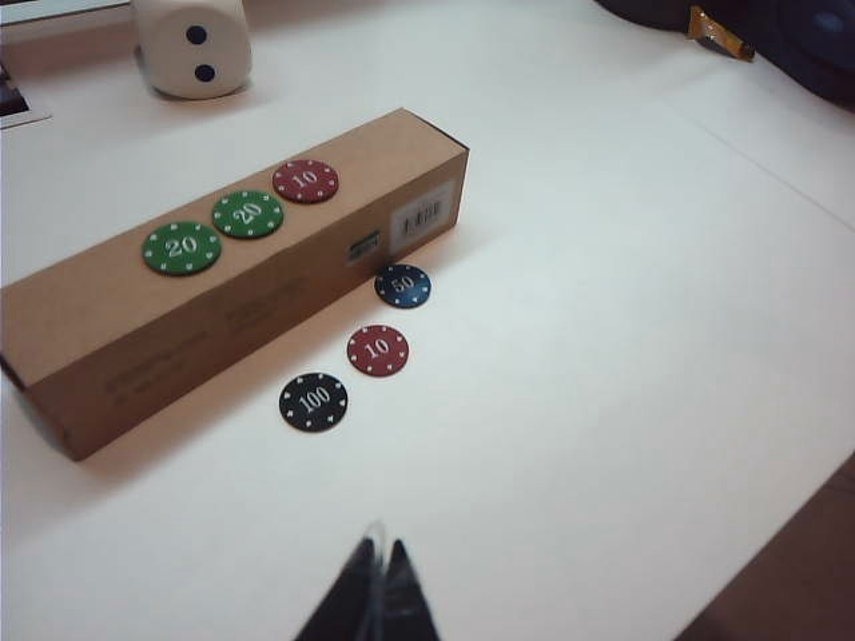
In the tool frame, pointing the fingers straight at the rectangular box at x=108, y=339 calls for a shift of 145 millimetres left and 64 millimetres down.
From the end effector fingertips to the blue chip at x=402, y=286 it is 323 millimetres.
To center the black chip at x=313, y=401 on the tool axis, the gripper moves 65 millimetres left and 129 millimetres down.
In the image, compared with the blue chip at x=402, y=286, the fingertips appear lower.
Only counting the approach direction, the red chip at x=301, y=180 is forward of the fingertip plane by 294 millimetres.
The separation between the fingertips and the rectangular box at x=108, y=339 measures 237 millimetres.
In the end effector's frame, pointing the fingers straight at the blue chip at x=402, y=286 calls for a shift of 18 millimetres left and 99 millimetres down.
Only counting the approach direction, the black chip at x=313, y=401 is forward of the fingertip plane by 218 millimetres.
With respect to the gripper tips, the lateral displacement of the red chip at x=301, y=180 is 76 millimetres left.
